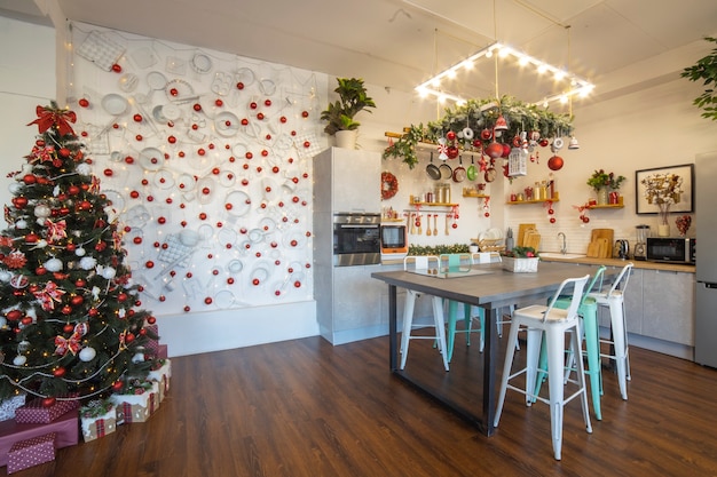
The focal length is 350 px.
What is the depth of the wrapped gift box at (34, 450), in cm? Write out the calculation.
Opposite edges: (7, 459), (56, 445)
Real size ≈ 27.3 cm
Size in pixels = sqrt((56 - 7)^2 + (459 - 445)^2) = 51 px
Distance = focal length * real size / size in pixels = 350 * 27.3 / 51 = 187.4 cm
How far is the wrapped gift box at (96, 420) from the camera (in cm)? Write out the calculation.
Opposite edges: (98, 400), (98, 438)
Real size ≈ 23.7 cm
Size in pixels = 438 - 400 = 38 px
Distance = focal length * real size / size in pixels = 350 * 23.7 / 38 = 218.3 cm
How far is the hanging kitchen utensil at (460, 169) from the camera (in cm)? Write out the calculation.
Opposite edges: (461, 155), (457, 183)
Real size ≈ 41.9 cm
Size in pixels = sqrt((461 - 457)^2 + (183 - 155)^2) = 28 px
Distance = focal length * real size / size in pixels = 350 * 41.9 / 28 = 523.8 cm
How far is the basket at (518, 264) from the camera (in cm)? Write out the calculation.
Opposite edges: (502, 264), (538, 265)
Real size ≈ 30.6 cm
Size in pixels = sqrt((538 - 502)^2 + (265 - 264)^2) = 36 px
Distance = focal length * real size / size in pixels = 350 * 30.6 / 36 = 297.5 cm
